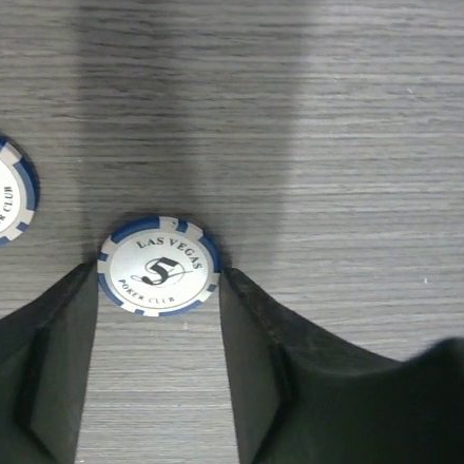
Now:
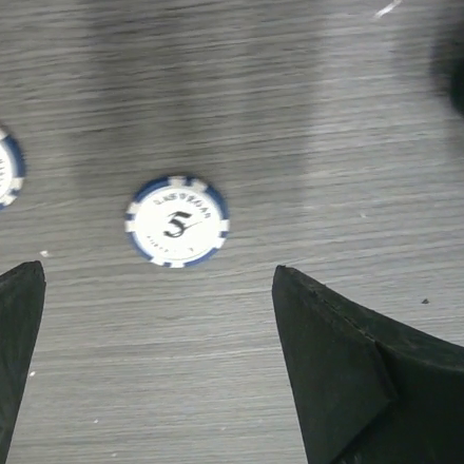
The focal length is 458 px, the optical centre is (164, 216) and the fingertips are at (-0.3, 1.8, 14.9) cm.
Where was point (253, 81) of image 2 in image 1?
[347, 125]
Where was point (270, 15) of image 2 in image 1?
[384, 49]
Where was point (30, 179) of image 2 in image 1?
[43, 212]
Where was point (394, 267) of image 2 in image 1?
[441, 333]
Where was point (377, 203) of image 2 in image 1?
[444, 269]
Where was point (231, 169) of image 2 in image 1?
[293, 220]
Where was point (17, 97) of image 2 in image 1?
[39, 112]
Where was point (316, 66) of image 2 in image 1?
[423, 117]
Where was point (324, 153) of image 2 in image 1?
[402, 213]
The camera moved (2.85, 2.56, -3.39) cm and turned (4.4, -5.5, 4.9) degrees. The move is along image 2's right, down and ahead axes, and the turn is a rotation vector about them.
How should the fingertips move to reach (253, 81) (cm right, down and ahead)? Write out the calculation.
Match in image 1: (347, 125)
Lens distortion: small
Corrected for the turn = (347, 125) rotated by (-4.4, 5.5, -4.9) degrees = (390, 140)
Parallax in x = 390 - 253 = 137 px
Pixels from centre = 390 - 164 = 226 px
Depth = (focal length · move right - pixels from centre · move ahead) / parallax = (458 · 2.85 - 226 · (-3.39)) / 137 = (1305.3 - (-766.14)) / 137 = 2071.44 / 137 = 15.1 cm
Right of the camera = (x - centre x) · depth / focal length = (253 - 164) · 15.1 / 458 = 2.9 cm
Down from the camera = (y - centre y) · depth / focal length = (81 - 216) · 15.1 / 458 = -4.5 cm
Offset = (right, down, depth) - fingertips = (2.9, -4.5, 15.1) - (-0.3, 1.8, 14.9) = (3.2, -6.3, 0.2) cm
Between the fingers? no
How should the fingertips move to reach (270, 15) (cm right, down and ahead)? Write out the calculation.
Match in image 1: (384, 49)
Lens distortion: small
Corrected for the turn = (384, 49) rotated by (-4.4, 5.5, -4.9) degrees = (420, 60)
Parallax in x = 420 - 270 = 150 px
Pixels from centre = 420 - 164 = 256 px
Depth = (focal length · move right - pixels from centre · move ahead) / parallax = (458 · 2.85 - 256 · (-3.39)) / 150 = (1305.3 - (-867.84)) / 150 = 2173.14 / 150 = 14.5 cm
Right of the camera = (x - centre x) · depth / focal length = (270 - 164) · 14.5 / 458 = 3.4 cm
Down from the camera = (y - centre y) · depth / focal length = (15 - 216) · 14.5 / 458 = -6.4 cm
Offset = (right, down, depth) - fingertips = (3.4, -6.4, 14.5) - (-0.3, 1.8, 14.9) = (3.7, -8.2, -0.4) cm
Between the fingers? no
